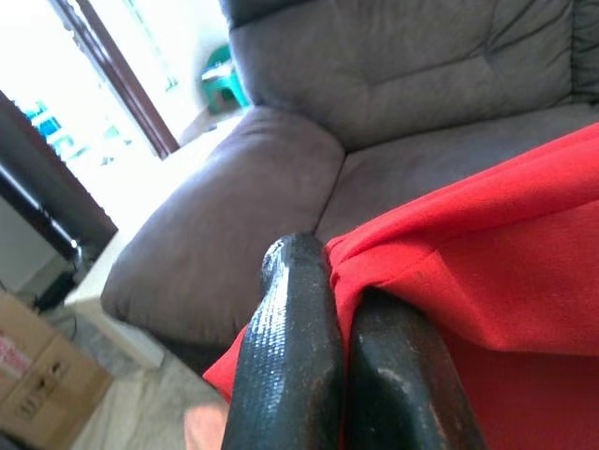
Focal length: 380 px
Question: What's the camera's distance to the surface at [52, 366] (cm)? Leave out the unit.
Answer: 101.7

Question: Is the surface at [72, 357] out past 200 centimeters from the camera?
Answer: No

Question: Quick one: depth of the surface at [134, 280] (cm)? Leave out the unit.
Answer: 50.8

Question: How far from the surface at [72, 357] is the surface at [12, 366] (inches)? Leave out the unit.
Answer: 6.3

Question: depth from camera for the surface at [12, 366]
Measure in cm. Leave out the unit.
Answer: 92.6

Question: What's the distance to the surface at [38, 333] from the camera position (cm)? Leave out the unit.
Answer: 99.9

